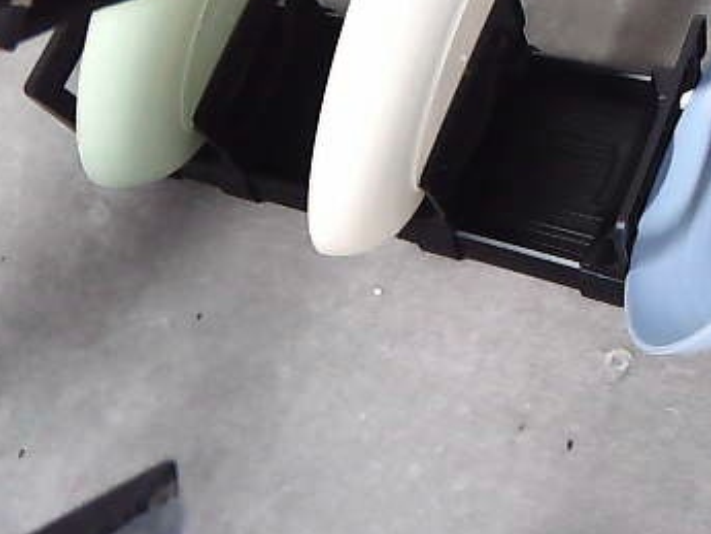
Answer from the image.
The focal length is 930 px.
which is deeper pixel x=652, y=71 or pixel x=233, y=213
For pixel x=652, y=71 versus pixel x=233, y=213, the deeper object is pixel x=233, y=213.
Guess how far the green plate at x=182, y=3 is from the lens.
The photo places the green plate at x=182, y=3 at a depth of 41.2 cm.
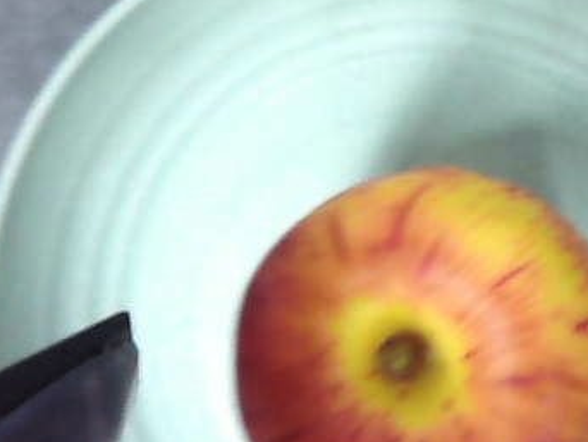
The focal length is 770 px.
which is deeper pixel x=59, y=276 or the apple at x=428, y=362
For pixel x=59, y=276 versus the apple at x=428, y=362, the deeper object is pixel x=59, y=276.
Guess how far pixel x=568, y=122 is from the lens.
The photo places pixel x=568, y=122 at a depth of 17.6 cm.
